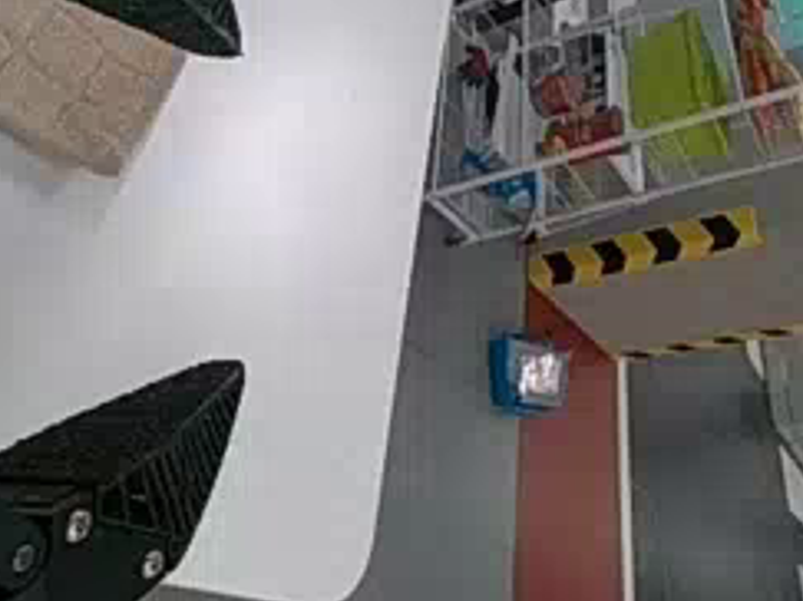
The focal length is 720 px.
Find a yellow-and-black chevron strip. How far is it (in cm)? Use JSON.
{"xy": [688, 239], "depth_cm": 233.6}
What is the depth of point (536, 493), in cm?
230.1
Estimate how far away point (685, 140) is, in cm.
175.3
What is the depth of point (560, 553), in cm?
234.6
